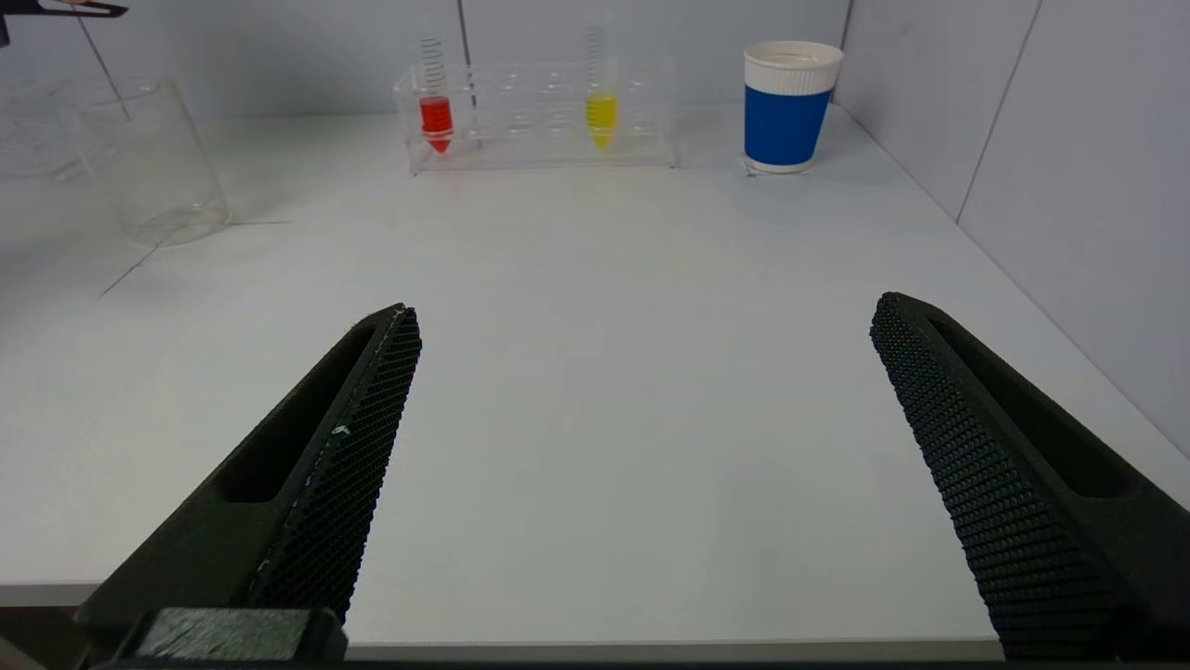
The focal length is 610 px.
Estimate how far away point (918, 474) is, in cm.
26.8
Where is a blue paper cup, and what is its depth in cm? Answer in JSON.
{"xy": [791, 68], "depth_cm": 45.7}
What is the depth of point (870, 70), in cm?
58.2
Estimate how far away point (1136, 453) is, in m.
0.28
